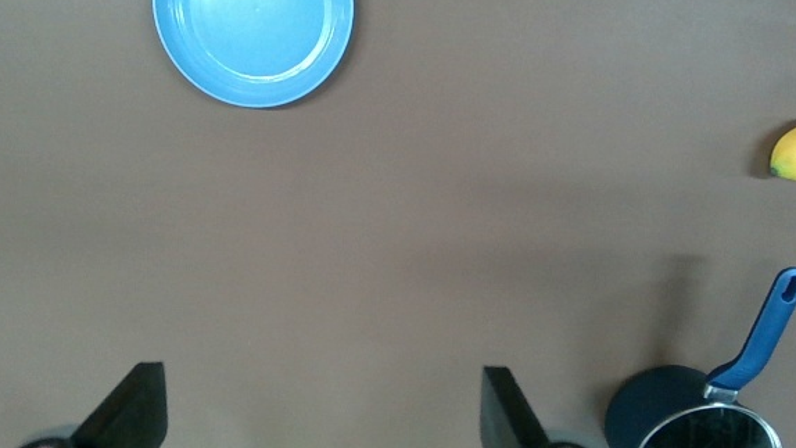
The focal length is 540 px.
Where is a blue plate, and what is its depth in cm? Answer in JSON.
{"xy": [254, 2], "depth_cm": 54.6}
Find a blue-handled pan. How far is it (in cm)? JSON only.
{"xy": [702, 432], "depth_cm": 60.3}
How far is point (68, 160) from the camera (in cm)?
58.8
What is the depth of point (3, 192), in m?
0.596
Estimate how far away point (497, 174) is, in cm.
59.5
